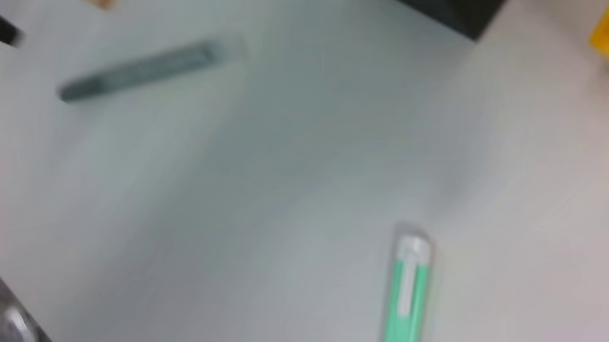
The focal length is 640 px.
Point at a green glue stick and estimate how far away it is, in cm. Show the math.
Position in the image: (406, 302)
Edge pixels: (392, 289), (426, 293)
Size in pixels = sqrt((426 - 392)**2 + (293 - 289)**2) = 34 px
Real size ~ 1.6 cm
Depth = focal length * real size / size in pixels = 640 * 1.6 / 34 = 30.1 cm
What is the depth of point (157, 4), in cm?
39.2
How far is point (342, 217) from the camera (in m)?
0.32
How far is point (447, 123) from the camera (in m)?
0.31
